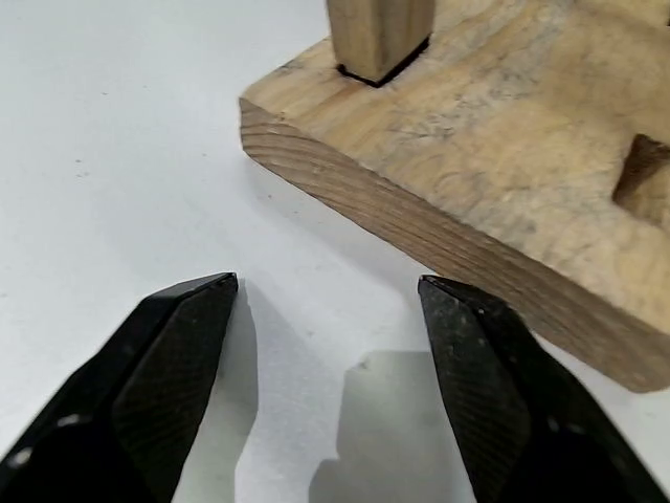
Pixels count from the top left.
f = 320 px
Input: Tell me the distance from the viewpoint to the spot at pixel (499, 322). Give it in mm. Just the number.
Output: 64
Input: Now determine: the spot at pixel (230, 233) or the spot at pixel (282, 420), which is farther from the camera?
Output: spot at pixel (230, 233)
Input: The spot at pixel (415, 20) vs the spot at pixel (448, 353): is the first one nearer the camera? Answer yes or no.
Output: no
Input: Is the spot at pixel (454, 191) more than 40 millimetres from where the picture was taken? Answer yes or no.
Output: yes
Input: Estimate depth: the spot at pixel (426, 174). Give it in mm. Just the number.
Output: 92
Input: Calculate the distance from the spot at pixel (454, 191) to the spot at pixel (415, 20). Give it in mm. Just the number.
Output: 64
